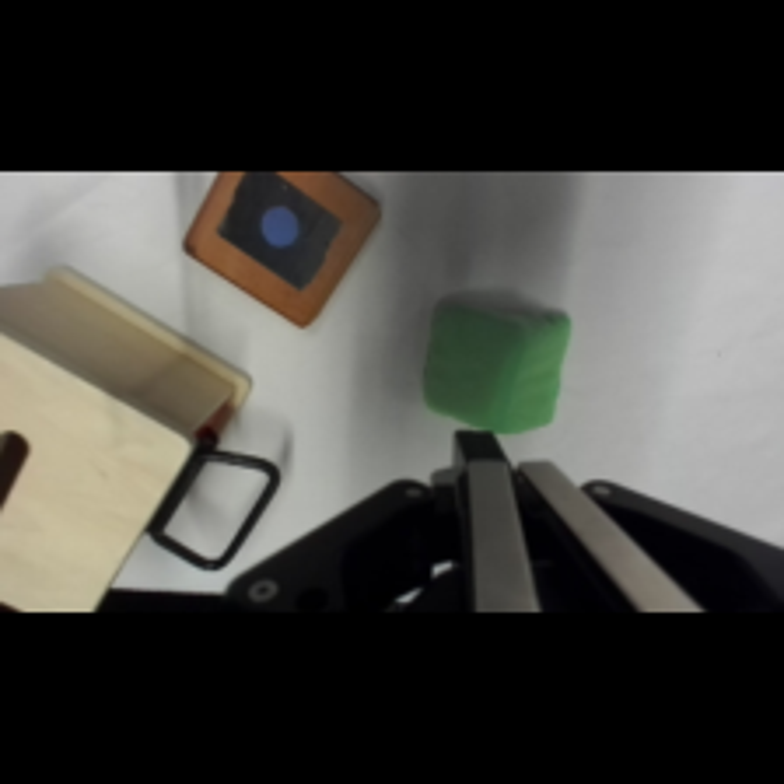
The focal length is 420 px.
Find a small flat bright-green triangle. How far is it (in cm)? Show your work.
Position in the image: (498, 362)
Endpoints: (429, 351), (561, 373)
Size in the image = sqrt((561 - 429)^2 + (373 - 351)^2) = 134 px
Actual size ≈ 9.6 cm
Distance = focal length * actual size / size in the image = 420 * 9.6 / 134 = 30.1 cm
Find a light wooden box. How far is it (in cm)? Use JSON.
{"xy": [89, 456], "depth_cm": 22.3}
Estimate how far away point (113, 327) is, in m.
0.280
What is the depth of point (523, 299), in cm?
30.7
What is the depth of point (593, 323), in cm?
31.4
